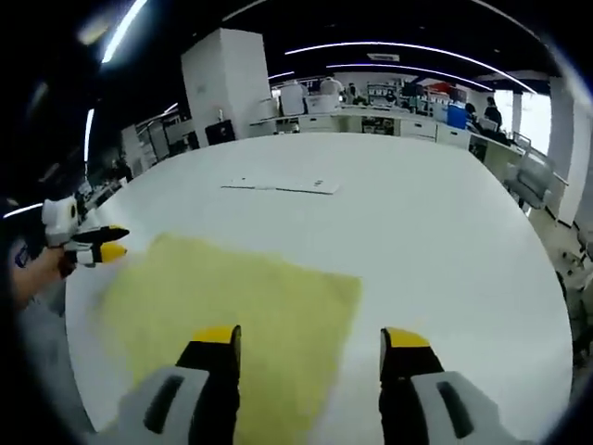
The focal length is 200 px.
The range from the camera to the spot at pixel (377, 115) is 5.8 feet.
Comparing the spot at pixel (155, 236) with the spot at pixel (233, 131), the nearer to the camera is the spot at pixel (155, 236).
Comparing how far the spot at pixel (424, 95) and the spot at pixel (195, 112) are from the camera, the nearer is the spot at pixel (195, 112).
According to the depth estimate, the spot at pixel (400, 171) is 1.3 feet from the camera.
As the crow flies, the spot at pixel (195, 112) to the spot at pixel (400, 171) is 10.4 feet.
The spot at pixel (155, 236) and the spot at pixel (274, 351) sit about 1.1 feet from each other.
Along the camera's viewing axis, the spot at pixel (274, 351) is 0.5 feet out.
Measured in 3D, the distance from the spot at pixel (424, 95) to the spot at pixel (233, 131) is 16.4 feet.
